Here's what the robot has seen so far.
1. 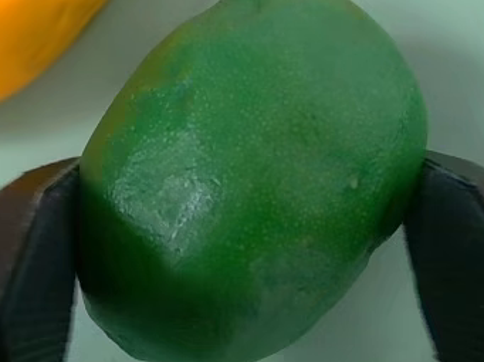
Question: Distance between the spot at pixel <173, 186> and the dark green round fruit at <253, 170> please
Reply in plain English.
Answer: Roughly 11 millimeters.

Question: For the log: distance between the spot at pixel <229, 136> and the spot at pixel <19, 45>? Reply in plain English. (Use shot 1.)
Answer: About 55 millimeters, straight-line.

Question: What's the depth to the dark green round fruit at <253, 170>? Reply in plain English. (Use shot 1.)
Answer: 76 millimeters or so.

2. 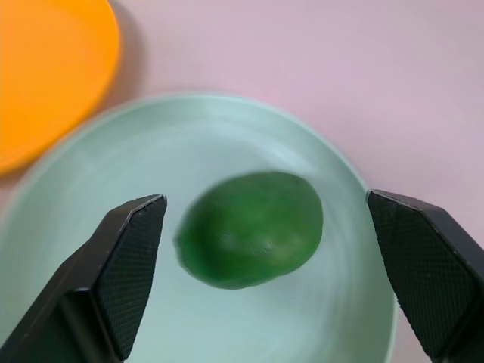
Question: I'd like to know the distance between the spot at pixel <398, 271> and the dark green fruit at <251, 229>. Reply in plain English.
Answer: Close to 54 millimeters.

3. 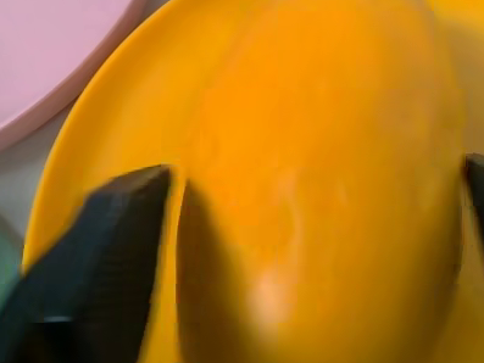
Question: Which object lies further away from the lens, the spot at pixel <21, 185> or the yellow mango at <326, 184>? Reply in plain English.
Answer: It's the spot at pixel <21, 185>.

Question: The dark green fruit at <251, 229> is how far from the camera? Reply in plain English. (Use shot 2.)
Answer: Estimated at 119 millimeters.

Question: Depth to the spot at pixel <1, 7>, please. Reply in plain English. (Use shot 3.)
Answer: The spot at pixel <1, 7> sits about 210 millimeters away.

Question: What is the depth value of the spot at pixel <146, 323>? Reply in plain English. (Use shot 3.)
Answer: It's 85 millimeters away.

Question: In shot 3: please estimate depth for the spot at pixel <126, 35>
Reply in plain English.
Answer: 174 millimeters or so.

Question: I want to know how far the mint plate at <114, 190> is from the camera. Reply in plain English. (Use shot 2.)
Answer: That's 169 millimeters.

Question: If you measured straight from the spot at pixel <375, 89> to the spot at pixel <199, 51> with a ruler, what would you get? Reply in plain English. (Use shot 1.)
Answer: The distance is about 27 millimeters.

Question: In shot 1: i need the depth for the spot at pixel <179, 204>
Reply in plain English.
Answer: I'd estimate 76 millimeters.

